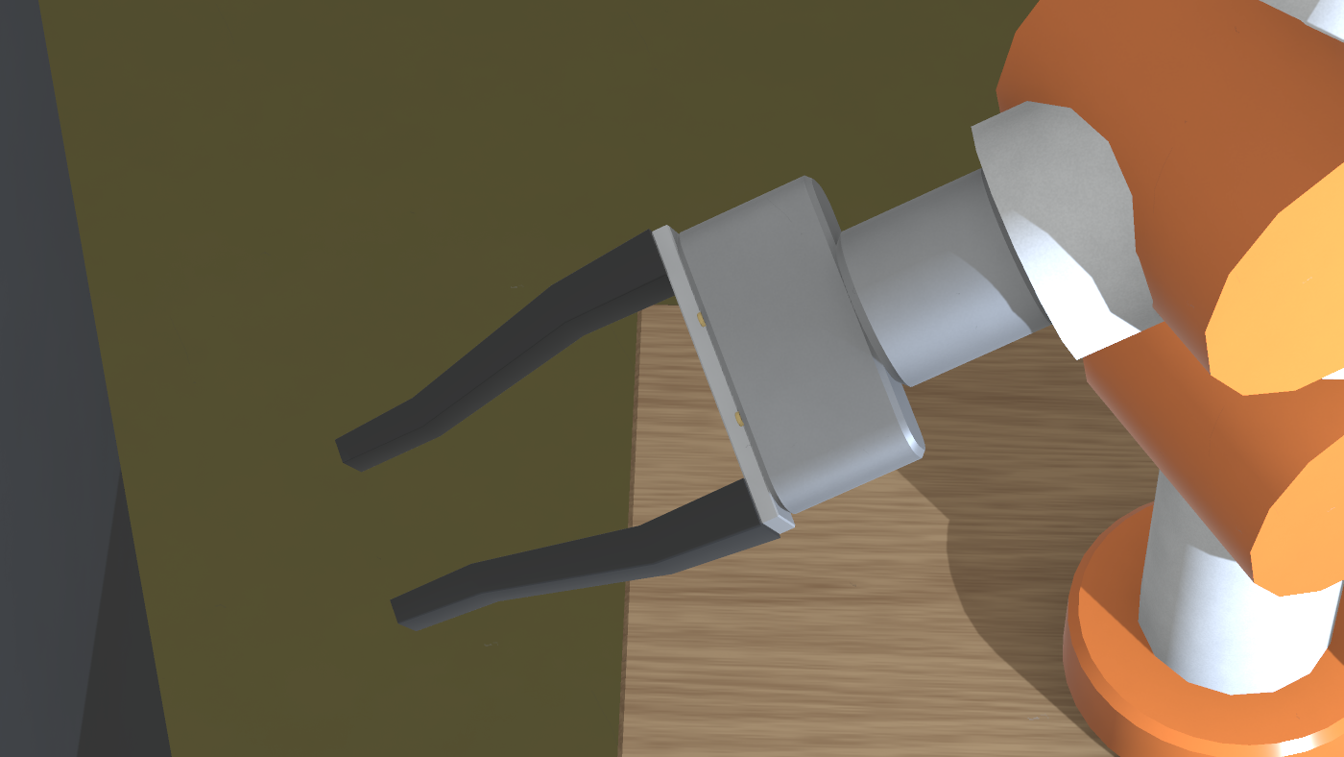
The estimated depth of point (1269, 719) from the camera is 1.53 meters.
Between point (1331, 644) and point (986, 108), the one that lies farther from the camera is point (986, 108).
From where the picture was taken, point (153, 666) is about 1.94 meters away.
Along the optical axis, point (36, 41) is offset behind point (648, 571) by 0.40 meters.
The scene depth at point (86, 450) is 1.73 meters.
